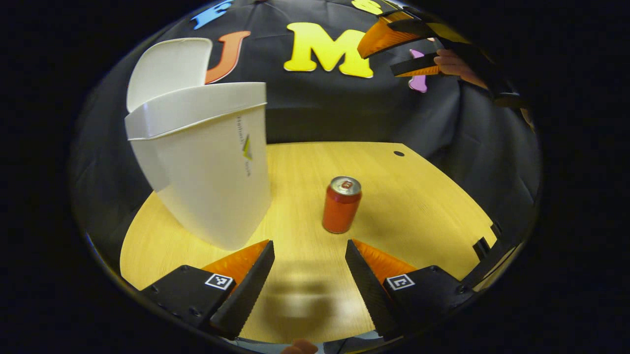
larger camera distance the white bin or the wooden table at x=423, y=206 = wooden table
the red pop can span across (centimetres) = 5.5
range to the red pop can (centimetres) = 23.9
